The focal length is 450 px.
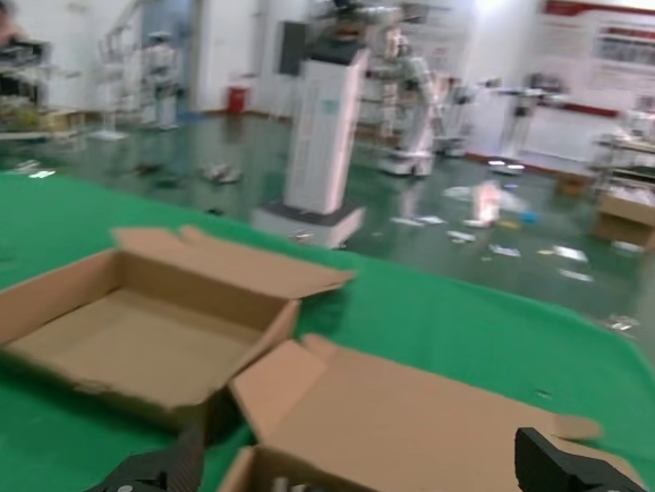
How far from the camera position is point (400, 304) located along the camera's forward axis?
0.66 metres

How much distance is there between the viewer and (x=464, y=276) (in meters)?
2.90

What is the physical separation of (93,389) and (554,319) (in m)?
0.64

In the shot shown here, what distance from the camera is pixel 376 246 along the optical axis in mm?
3160

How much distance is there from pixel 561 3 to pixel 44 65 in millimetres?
5891

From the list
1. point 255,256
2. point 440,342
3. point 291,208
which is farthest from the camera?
point 291,208

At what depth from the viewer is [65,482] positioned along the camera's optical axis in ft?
1.01

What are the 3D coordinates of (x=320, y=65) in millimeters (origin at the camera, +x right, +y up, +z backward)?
(-40, 989, -2439)

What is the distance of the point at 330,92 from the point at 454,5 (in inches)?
183.33

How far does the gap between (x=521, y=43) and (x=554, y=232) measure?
305.5cm

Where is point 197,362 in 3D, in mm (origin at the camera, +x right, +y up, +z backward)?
(-134, -120, -457)

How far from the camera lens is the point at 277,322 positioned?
0.45 meters

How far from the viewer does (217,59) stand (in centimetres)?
633.8

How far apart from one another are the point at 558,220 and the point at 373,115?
2.58 meters

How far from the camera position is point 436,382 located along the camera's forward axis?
474 mm

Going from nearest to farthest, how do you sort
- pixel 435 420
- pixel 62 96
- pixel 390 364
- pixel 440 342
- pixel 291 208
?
pixel 435 420, pixel 390 364, pixel 440 342, pixel 291 208, pixel 62 96

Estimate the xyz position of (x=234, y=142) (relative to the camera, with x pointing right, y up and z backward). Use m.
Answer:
(-1.237, 1.371, -5.890)

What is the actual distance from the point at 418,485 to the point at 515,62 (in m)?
6.69

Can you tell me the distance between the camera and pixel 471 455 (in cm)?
35.2

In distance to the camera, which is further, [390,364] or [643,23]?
[643,23]

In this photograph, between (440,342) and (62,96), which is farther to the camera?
(62,96)

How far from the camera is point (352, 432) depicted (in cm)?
34.2
